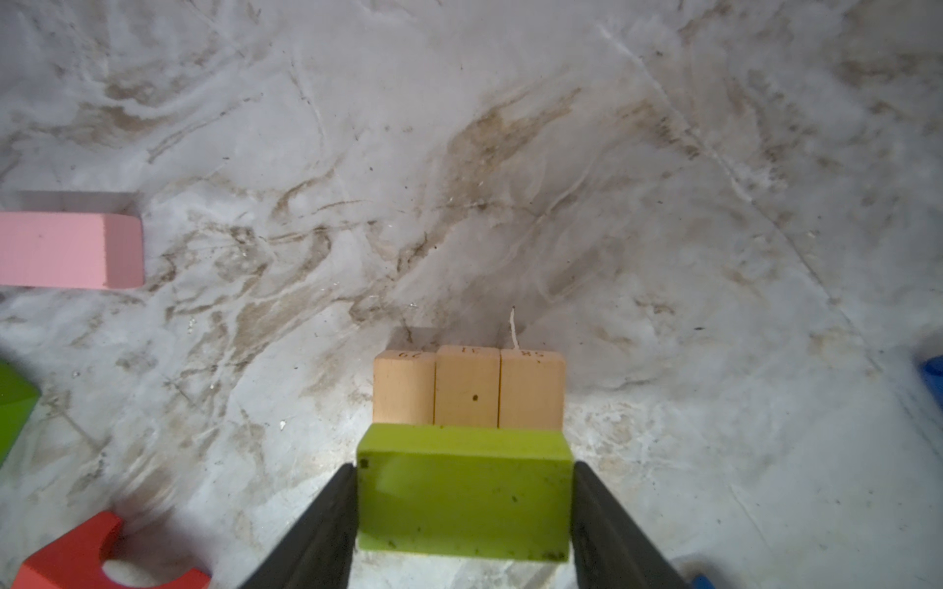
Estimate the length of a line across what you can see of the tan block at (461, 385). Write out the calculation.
Real size ≈ 2.4 cm
Endpoints: (436, 384), (498, 387)
Size in pixels = √((498 − 436)² + (387 − 384)²) = 62 px
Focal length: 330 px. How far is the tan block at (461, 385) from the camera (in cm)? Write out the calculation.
Depth = focal length × real size ÷ size in pixels = 330 × 2.4 ÷ 62 = 12.8 cm
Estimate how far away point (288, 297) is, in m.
0.146
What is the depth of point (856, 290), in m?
0.128
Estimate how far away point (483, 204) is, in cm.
13.7
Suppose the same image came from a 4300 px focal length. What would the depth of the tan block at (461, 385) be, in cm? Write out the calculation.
Depth = focal length × real size ÷ size in pixels = 4300 × 2.4 ÷ 62 = 166.5 cm
